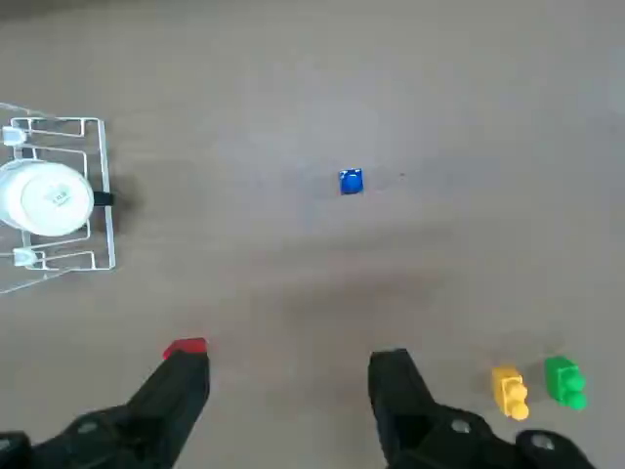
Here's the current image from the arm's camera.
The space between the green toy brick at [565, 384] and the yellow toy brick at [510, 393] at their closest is 49 mm.
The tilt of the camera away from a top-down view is 7 deg.
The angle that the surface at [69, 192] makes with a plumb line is 53 deg.
